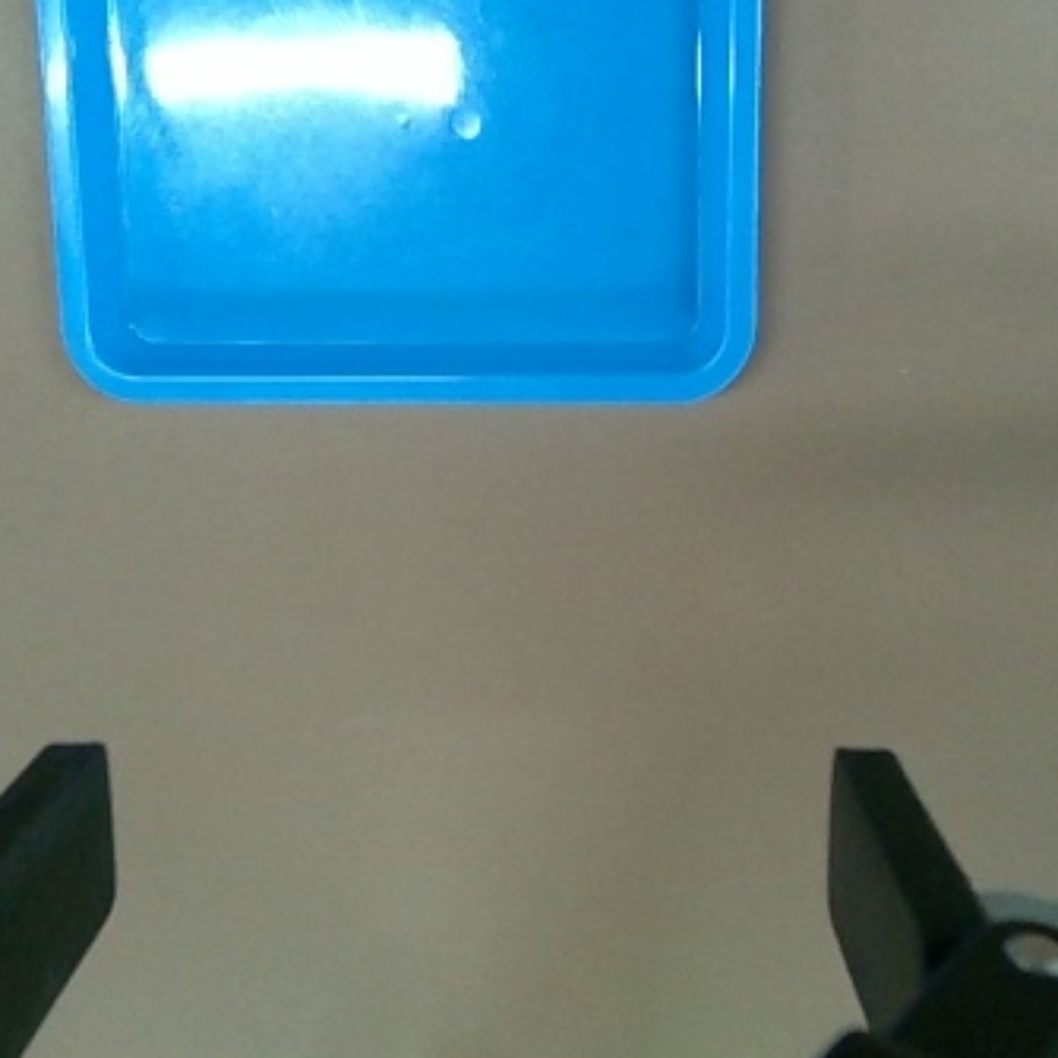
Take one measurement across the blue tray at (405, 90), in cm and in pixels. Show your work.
Actual size ≈ 33.0 cm
Opposite edges: (48, 108), (756, 108)
Size in the image = 756 − 48 = 708 px
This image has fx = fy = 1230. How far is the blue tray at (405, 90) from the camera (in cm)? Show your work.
Depth = focal length × actual size / size in the image = 1230 × 33.0 / 708 = 57.3 cm
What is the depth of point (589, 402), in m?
0.613
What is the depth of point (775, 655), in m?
0.633
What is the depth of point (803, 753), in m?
0.642
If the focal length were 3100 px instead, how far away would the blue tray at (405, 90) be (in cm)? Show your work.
Depth = focal length × actual size / size in the image = 3100 × 33.0 / 708 = 144.5 cm
